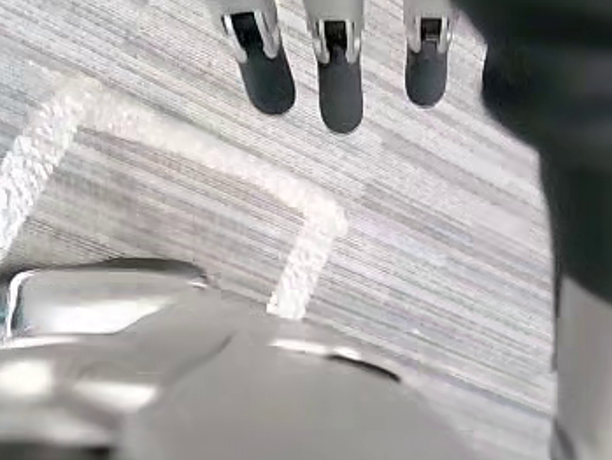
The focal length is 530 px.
Along the optical axis, what's the offset from the spot at pixel column 414, row 78 to the spot at pixel column 177, row 85 (centimetres)? Round it.
Estimated 36 centimeters.

the depth at the spot at pixel column 414, row 30 (centimetres)? Round it.
Around 15 centimeters.

Work out how far the spot at pixel column 547, row 301 is from the camera's viewpoint. I need it in centimetres. Round it.
Around 64 centimeters.

how far away is the spot at pixel column 498, row 292 from the camera in this shot
I need it in centimetres. Round it.
Close to 63 centimeters.

At what distance from the camera does the spot at pixel column 418, row 360 appear (centimetres)? Round it.
It's roughly 60 centimeters from the lens.

Please report the distance between the lens and the spot at pixel column 441, row 271. I need it in centimetres. Round it.
I'd say 60 centimeters.

Calculate the distance from the spot at pixel column 177, row 85 to the spot at pixel column 414, row 78. I need it in centimetres. Round it.
Roughly 40 centimeters.

